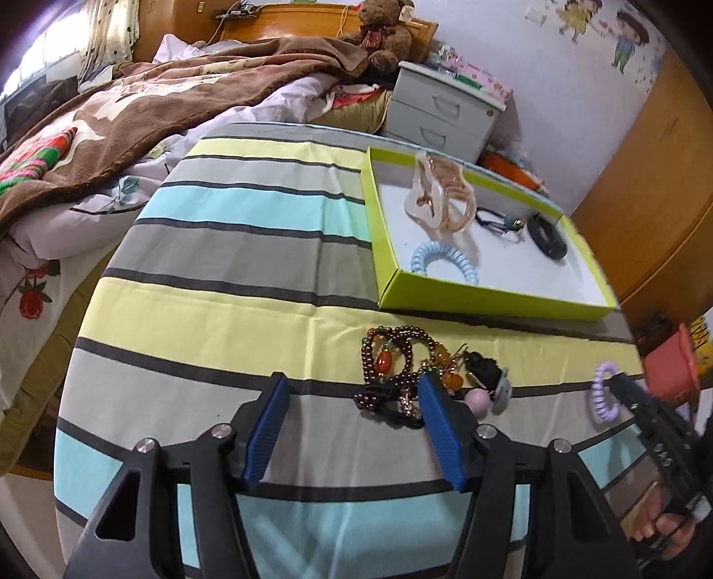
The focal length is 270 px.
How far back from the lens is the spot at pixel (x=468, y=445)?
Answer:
71 mm
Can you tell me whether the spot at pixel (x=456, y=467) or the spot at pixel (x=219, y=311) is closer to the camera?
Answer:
The spot at pixel (x=456, y=467)
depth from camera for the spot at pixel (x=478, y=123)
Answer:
718 mm
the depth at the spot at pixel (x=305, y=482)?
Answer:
103 mm
